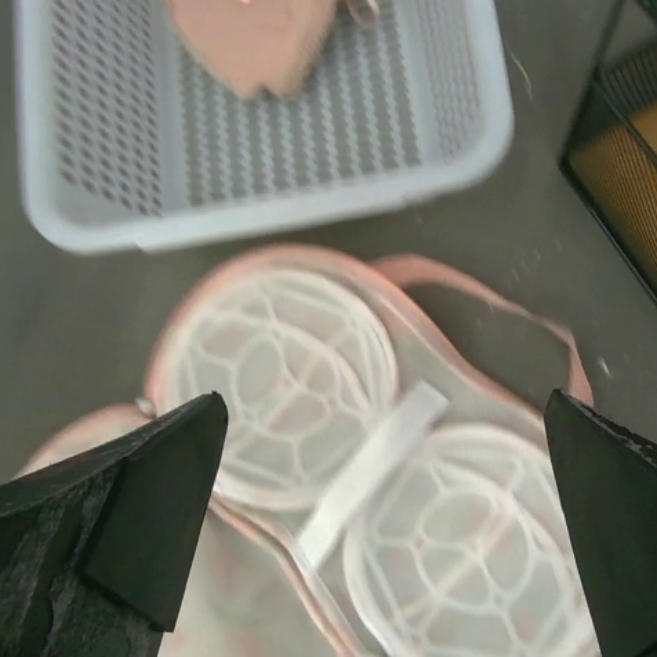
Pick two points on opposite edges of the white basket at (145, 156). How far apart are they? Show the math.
Actual size ≈ 26.9 cm
Edges: (20, 123), (512, 123)
Size in the image = 512 − 20 = 492 px
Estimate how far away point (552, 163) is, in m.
0.38
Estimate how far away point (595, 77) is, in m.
0.28
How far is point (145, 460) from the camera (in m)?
0.10
